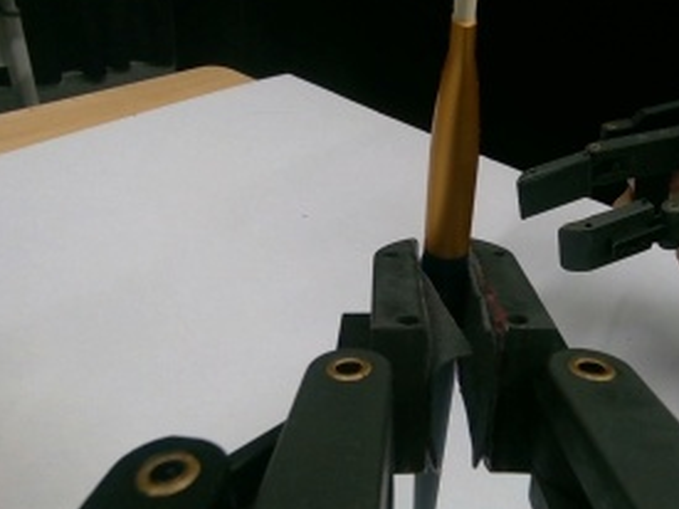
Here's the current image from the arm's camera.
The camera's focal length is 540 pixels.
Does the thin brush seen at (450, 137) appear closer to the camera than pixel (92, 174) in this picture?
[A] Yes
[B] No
A

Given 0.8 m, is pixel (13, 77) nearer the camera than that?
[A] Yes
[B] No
B

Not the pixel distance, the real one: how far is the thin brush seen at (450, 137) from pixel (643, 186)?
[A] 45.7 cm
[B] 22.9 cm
B

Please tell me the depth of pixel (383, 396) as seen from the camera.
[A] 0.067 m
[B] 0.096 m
A

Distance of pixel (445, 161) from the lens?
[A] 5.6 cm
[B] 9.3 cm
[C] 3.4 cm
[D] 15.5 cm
B

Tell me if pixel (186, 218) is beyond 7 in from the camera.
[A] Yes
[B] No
A

